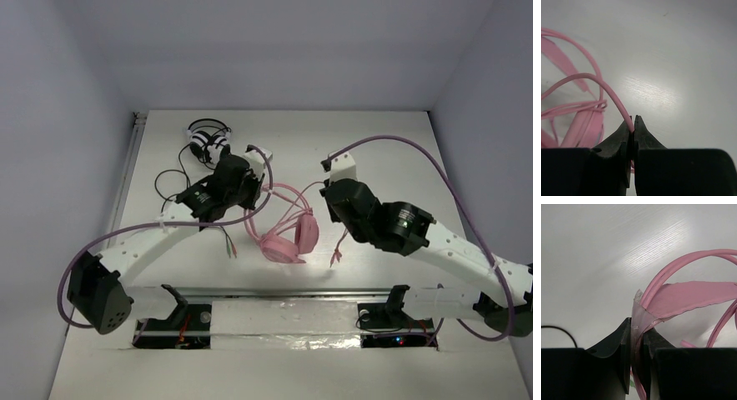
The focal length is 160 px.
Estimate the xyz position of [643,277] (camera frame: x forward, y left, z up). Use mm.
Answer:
(319, -9, 49)

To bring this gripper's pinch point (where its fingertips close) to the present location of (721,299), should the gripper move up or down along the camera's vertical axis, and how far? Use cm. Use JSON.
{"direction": "up", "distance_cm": 2.1}

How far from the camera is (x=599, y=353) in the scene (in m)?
0.070

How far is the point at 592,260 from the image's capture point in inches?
12.57

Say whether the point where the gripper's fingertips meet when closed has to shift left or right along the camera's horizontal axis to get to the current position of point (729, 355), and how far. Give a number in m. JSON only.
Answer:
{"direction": "right", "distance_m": 0.020}

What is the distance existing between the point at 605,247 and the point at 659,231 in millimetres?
113

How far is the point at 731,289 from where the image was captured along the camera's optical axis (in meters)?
0.145

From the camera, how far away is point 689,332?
317 mm

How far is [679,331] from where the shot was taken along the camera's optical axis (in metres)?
0.317

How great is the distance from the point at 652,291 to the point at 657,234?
0.739ft

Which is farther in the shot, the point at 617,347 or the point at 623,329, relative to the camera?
the point at 623,329

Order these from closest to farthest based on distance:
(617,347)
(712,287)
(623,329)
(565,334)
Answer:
(617,347) → (623,329) → (712,287) → (565,334)

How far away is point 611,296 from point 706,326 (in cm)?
20.0

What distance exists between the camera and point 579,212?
321 mm

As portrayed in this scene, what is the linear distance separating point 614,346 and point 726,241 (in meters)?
0.340

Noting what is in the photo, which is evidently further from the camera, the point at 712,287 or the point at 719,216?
the point at 719,216

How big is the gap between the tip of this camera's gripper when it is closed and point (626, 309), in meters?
0.170

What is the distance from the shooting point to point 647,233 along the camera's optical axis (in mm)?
321

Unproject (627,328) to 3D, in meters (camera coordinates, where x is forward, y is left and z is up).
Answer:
(0.116, 0.008, -0.019)

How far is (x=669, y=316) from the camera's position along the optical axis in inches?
4.63

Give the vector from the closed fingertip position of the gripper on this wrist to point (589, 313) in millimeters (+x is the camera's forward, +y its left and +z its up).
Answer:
(168, 96, -4)

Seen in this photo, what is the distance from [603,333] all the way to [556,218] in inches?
9.69

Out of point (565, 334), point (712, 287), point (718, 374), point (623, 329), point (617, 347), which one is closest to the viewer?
point (718, 374)

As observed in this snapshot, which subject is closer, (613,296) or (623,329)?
(623,329)

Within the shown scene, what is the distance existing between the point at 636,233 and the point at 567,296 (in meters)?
0.185

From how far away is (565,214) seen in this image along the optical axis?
12.64 inches

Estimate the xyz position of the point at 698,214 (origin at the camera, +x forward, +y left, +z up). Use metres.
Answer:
(0.322, -0.120, 0.179)
